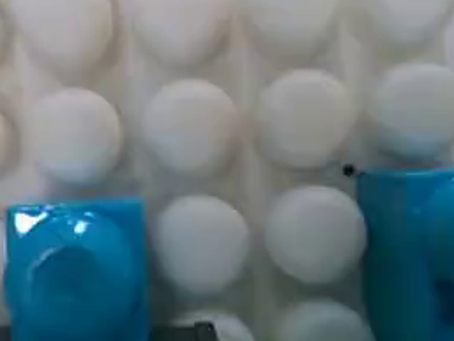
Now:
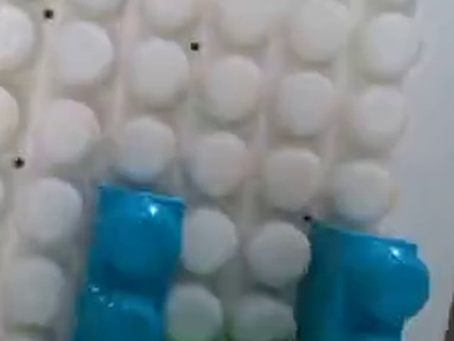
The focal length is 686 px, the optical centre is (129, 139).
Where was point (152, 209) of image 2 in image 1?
[79, 226]
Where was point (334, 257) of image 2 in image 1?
[400, 217]
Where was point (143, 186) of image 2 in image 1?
[92, 190]
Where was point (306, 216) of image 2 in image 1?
[345, 167]
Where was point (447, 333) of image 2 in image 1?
out of view
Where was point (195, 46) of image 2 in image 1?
out of view
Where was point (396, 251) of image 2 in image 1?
out of view
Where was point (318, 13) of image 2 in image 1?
out of view
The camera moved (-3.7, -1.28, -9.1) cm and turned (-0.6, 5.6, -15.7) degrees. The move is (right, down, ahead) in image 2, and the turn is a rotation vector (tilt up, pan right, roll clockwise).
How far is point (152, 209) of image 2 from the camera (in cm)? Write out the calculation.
Same point in image 1: (79, 226)
Lens distortion: small
With the camera's turn undone = (79, 226) rotated by (0.6, -5.6, 15.7) degrees = (-9, 194)
Shift in x = -9 - 152 = -161 px
Pixels from centre = -9 - 129 = -138 px
Depth = (focal length * move right - pixels from centre * move ahead) / shift = (686 * (-3.7) - (-138) * (-9.1)) / (-161) = (-2538.2 - 1255.8) / (-161) = -3794 / (-161) = 23.6 cm
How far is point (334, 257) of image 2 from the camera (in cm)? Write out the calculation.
Same point in image 1: (400, 217)
Lens distortion: small
With the camera's turn undone = (400, 217) rotated by (0.6, -5.6, 15.7) degrees = (297, 267)
Shift in x = 297 - 334 = -37 px
Pixels from centre = 297 - 129 = 168 px
Depth = (focal length * move right - pixels from centre * move ahead) / shift = (686 * (-3.7) - 168 * (-9.1)) / (-37) = (-2538.2 - (-1528.8)) / (-37) = -1009.4 / (-37) = 27.3 cm
